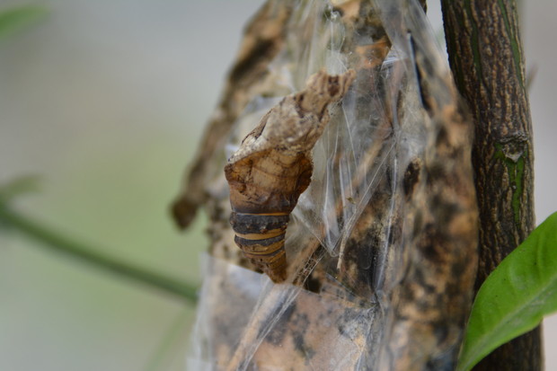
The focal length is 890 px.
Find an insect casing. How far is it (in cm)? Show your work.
Position in the image: (278, 171)
Edges: (246, 255), (322, 70)
Apparent size = √((322 - 246)² + (255 - 70)²) = 200 px
Actual size ≈ 2.8 cm
Distance from the camera = focal length · actual size / apparent size = 890 · 2.8 / 200 = 12.5 cm
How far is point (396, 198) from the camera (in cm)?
12.4
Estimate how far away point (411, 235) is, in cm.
12.0
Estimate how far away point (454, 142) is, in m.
0.12
